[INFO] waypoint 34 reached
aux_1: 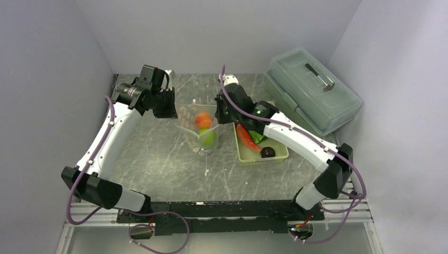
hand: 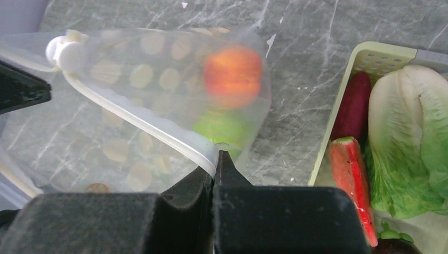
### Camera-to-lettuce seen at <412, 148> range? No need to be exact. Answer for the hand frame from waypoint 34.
Approximately 25 cm.

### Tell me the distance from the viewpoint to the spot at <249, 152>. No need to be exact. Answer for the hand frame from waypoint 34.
About 38 cm.

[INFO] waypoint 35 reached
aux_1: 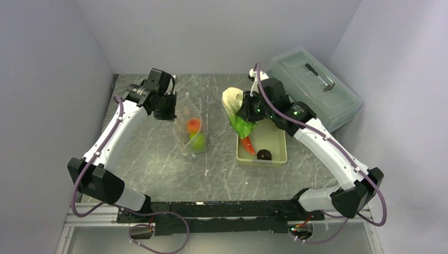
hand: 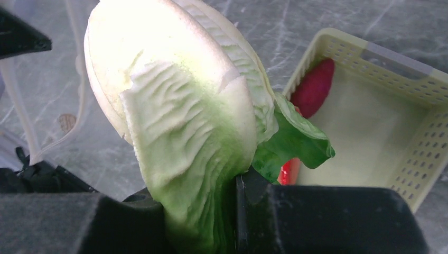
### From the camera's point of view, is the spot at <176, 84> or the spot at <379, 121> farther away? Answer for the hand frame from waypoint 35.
The spot at <379, 121>, I'd say.

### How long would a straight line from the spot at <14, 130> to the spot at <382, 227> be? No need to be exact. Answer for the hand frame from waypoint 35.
76 cm

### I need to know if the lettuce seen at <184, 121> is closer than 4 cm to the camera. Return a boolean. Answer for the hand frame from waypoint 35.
false

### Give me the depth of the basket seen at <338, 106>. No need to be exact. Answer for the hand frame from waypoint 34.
Looks like 27 cm.

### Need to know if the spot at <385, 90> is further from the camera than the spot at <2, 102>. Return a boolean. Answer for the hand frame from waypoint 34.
true

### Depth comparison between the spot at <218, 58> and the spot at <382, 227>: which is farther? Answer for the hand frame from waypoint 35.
The spot at <218, 58> is further away.

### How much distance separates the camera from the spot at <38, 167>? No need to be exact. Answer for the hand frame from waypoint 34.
Maybe 50 cm.

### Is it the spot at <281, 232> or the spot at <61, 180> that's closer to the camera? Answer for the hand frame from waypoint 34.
The spot at <281, 232> sits closer.

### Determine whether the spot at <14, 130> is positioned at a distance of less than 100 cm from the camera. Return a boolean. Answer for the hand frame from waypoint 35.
true

